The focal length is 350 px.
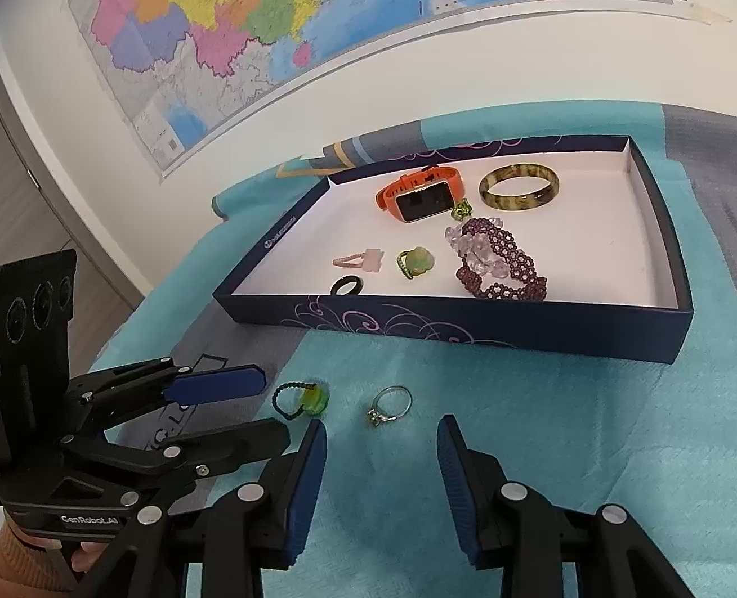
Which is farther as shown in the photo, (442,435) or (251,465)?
(251,465)

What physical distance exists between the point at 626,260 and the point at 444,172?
17.2 cm

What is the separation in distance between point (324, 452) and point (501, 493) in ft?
0.21

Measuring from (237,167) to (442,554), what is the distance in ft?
2.00

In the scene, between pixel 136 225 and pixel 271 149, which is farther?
pixel 136 225

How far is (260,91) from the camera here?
41.2 cm

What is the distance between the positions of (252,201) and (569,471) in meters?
0.57

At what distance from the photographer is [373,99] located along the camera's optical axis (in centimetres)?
36.0

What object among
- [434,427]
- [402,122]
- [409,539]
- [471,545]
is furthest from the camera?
[402,122]

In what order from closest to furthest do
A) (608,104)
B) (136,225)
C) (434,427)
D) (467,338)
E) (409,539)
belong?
(409,539) < (434,427) < (467,338) < (608,104) < (136,225)

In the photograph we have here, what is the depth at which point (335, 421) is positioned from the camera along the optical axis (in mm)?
157

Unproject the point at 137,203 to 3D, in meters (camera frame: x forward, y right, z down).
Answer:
(0.815, -0.669, -0.300)

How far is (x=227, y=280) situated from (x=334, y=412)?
0.16 metres

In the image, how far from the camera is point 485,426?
0.404 feet

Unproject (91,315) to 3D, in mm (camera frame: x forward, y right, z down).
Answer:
(1047, -1101, 22)

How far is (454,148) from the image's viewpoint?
0.894ft

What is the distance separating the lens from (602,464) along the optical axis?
0.293ft

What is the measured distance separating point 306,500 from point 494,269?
0.474 ft

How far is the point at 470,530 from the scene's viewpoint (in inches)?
2.55

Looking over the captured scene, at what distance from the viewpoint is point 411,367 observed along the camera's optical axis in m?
0.16

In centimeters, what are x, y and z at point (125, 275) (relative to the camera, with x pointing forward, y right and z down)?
(118.9, -101.5, -13.2)

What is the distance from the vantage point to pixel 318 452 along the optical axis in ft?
0.34

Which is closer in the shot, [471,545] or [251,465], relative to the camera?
[471,545]
